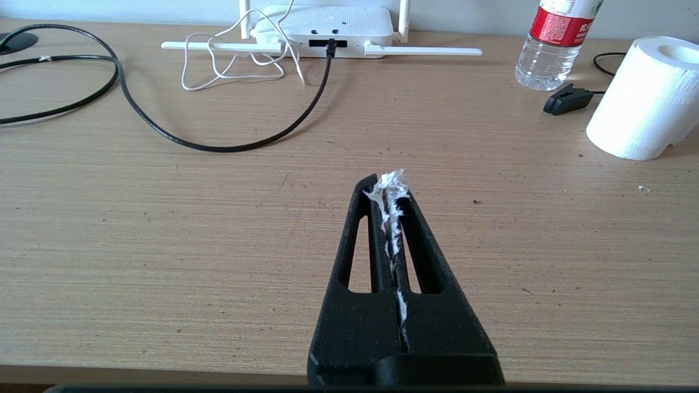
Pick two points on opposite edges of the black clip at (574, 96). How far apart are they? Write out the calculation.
Real span: about 6.5 cm
Edges: (544, 105), (593, 92)
Apparent span = sqrt((593 - 544)^2 + (105 - 92)^2) = 51 px
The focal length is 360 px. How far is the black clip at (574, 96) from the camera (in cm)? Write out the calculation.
Distance = focal length * real span / apparent span = 360 * 6.5 / 51 = 45.9 cm
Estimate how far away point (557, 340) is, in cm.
24.8
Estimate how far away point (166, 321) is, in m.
0.253
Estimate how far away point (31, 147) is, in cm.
37.9
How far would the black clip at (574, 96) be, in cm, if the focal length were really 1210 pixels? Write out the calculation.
Distance = focal length * real span / apparent span = 1210 * 6.5 / 51 = 154.2 cm
